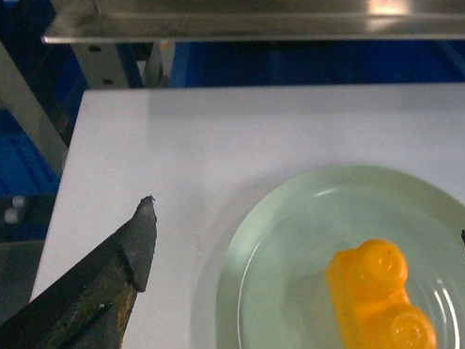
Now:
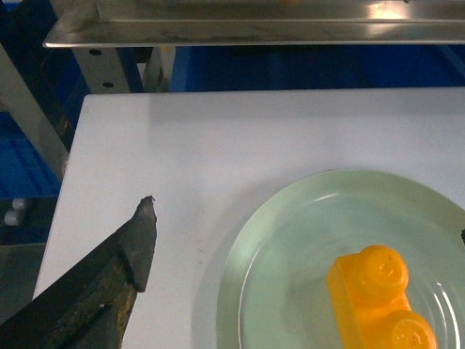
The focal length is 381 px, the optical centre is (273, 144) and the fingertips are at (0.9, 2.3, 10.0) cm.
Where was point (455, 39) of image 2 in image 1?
[455, 34]
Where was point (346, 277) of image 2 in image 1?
[346, 271]
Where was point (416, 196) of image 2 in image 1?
[416, 191]
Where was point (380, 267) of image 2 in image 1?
[380, 261]
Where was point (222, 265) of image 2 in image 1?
[221, 260]
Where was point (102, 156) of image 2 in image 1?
[101, 151]
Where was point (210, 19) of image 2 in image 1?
[210, 14]
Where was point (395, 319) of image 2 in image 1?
[395, 313]
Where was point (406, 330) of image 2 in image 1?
[405, 324]
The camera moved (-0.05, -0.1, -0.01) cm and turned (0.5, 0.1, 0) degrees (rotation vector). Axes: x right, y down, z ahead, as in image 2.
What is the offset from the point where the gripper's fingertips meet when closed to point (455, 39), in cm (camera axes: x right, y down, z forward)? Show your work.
Same point in image 1: (455, 34)
Lens distortion: small
With the camera's turn undone = (455, 34) rotated by (-0.5, -0.1, 0) degrees = (454, 38)
Shift in x = 454 − 455 = -1 px, too small to triangulate
Estimated depth ≈ 25.8 cm
Right of the camera = (x − centre x) × depth / focal length = (455 − 273) × 25.8 / 381 = 12.3 cm
Down from the camera = (y − centre y) × depth / focal length = (39 − 144) × 25.8 / 381 = -7.1 cm
From the fingertips = (right, down, depth) − fingertips = (12.3, -7.1, 25.8) − (0.9, 2.3, 10.0) = (11.4, -9.4, 15.8) cm
If I closed now, would that point be between the fingertips? no
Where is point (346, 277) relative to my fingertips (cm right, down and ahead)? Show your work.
Same point in image 1: (346, 271)
Lens distortion: small
With the camera's turn undone = (346, 271) rotated by (-0.5, -0.1, 0) degrees = (346, 275)
Shift in y = 275 − 277 = -2 px, too small to triangulate
Estimated depth ≈ 18.8 cm
Right of the camera = (x − centre x) × depth / focal length = (346 − 273) × 18.8 / 381 = 3.6 cm
Down from the camera = (y − centre y) × depth / focal length = (277 − 144) × 18.8 / 381 = 6.6 cm
From the fingertips = (right, down, depth) − fingertips = (3.6, 6.6, 18.8) − (0.9, 2.3, 10.0) = (2.7, 4.3, 8.8) cm
If I closed now, would that point be between the fingertips? no
